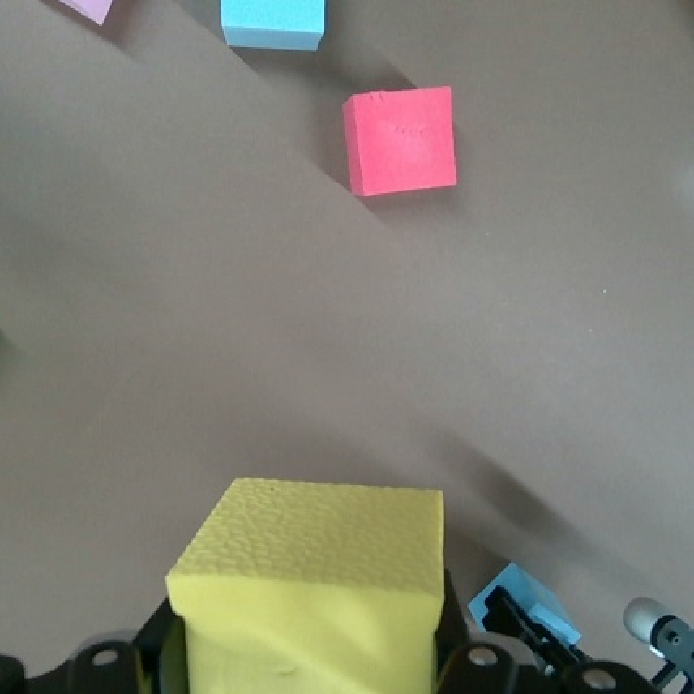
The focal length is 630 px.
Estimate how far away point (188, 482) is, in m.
0.512
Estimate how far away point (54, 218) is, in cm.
43.7
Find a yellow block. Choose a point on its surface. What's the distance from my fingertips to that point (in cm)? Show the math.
Where the fingertips would meet: pixel (316, 622), depth ≈ 16.4 cm
Yellow block: pixel (305, 587), depth ≈ 12.6 cm
Forward = object depth − fingertip depth = 12.6 − 16.4 = -3.8 cm
Right of the fingertips ≈ 0.0 cm
Down from the fingertips ≈ -2.1 cm
Straight-line distance = √(forward² + right² + down²) = √((-3.8)² + 0.0² + (-2.1)²) = 4.3 cm
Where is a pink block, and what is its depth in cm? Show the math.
Pixel: (399, 130)
Edges: (396, 91), (404, 190)
Apparent span = √((404 − 396)² + (190 − 91)²) = 99 px
True span ≈ 5.9 cm
Depth = focal length × true span / apparent span = 630 × 5.9 / 99 = 37.5 cm
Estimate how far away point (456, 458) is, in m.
0.534
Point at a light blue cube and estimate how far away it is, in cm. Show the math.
Pixel: (282, 20)
Edges: (221, 19), (325, 19)
Apparent span = 325 − 221 = 104 px
True span ≈ 6.0 cm
Depth = focal length × true span / apparent span = 630 × 6.0 / 104 = 36.3 cm
